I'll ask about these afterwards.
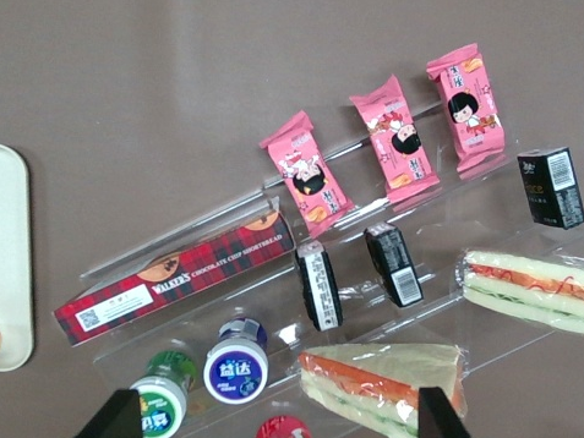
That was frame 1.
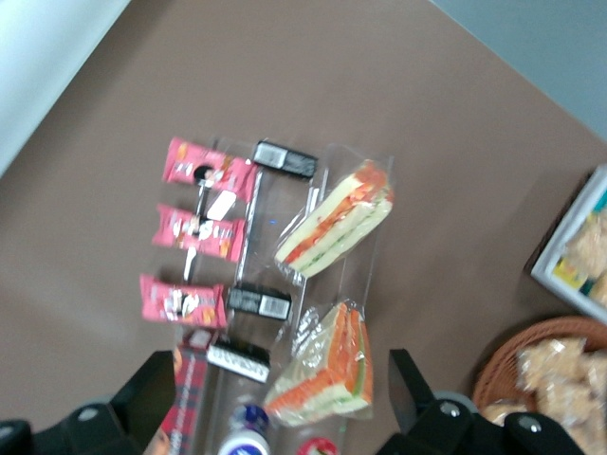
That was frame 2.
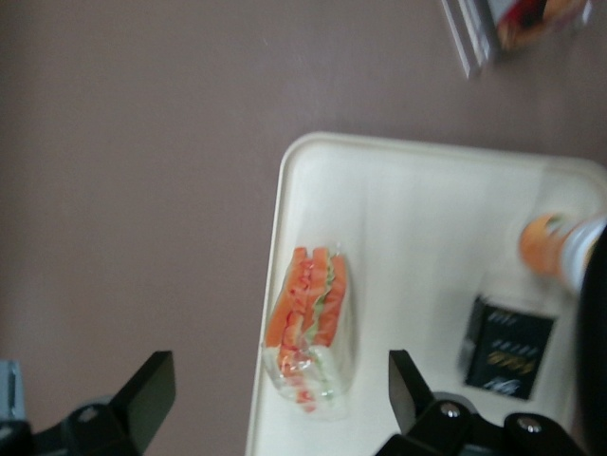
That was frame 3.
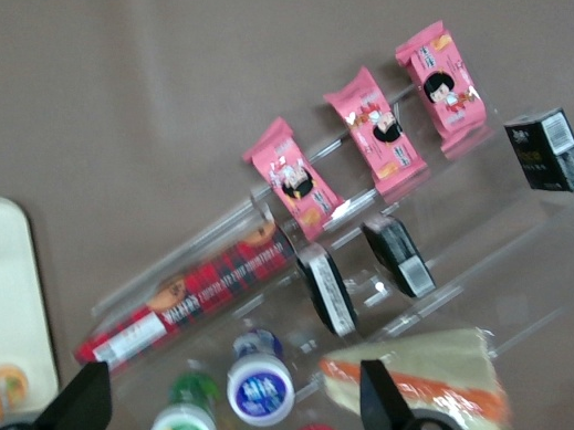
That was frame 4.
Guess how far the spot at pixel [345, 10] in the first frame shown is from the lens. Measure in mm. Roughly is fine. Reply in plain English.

The spot at pixel [345, 10] in the first frame shown has a depth from the camera of 543 mm.

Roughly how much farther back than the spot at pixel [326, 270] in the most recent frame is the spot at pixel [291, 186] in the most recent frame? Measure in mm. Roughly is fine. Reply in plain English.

With the spot at pixel [326, 270] in the most recent frame set to zero depth, the spot at pixel [291, 186] in the most recent frame sits at 66 mm.

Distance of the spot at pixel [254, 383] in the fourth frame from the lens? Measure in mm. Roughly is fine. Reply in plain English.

Looking through the camera, the spot at pixel [254, 383] in the fourth frame is about 356 mm away.

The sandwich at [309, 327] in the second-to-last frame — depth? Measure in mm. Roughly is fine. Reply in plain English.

The scene depth at the sandwich at [309, 327] in the second-to-last frame is 292 mm.

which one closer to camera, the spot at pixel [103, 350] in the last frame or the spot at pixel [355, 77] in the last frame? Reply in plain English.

Of the spot at pixel [103, 350] in the last frame and the spot at pixel [355, 77] in the last frame, nearest the camera position is the spot at pixel [103, 350] in the last frame.

